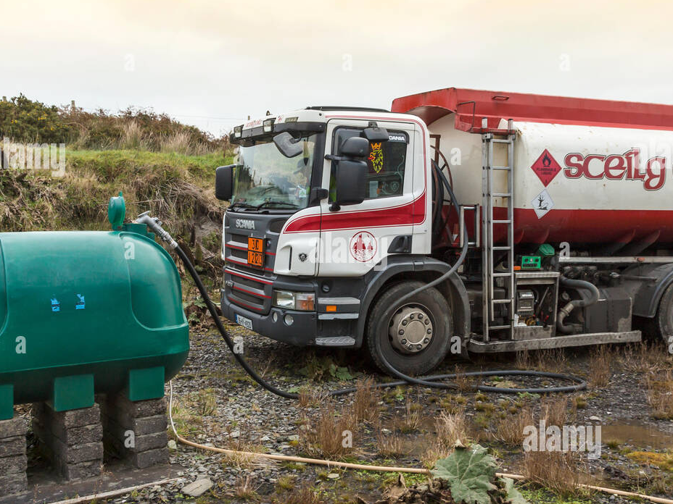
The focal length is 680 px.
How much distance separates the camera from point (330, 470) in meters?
5.09

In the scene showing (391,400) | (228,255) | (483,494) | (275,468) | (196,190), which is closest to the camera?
(483,494)

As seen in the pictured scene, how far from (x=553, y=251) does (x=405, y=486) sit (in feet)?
17.2

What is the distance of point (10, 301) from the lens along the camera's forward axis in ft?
14.2

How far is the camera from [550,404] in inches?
263

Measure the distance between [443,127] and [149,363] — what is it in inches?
215

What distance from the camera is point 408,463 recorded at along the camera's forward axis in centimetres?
528

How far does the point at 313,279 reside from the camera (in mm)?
7437

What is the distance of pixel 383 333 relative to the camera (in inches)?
304

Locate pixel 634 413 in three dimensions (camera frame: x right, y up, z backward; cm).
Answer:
(301, -163, -677)

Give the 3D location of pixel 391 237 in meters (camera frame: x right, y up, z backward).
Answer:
(0.62, 0.16, -7.75)

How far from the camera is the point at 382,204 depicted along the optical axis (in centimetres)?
768

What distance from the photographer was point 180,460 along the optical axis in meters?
5.22

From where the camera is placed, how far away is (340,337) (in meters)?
7.50

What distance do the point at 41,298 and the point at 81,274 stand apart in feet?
1.00

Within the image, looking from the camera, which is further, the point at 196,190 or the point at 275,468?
the point at 196,190

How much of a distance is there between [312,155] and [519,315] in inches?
134

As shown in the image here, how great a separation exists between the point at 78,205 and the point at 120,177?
128 centimetres

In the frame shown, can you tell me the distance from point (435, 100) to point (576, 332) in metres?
3.63

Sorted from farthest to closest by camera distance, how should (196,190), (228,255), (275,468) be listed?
(196,190) → (228,255) → (275,468)

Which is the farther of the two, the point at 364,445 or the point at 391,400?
the point at 391,400

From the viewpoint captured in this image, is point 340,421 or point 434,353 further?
point 434,353

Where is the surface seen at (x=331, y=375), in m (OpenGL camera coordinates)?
(-0.06, -1.42, -7.76)
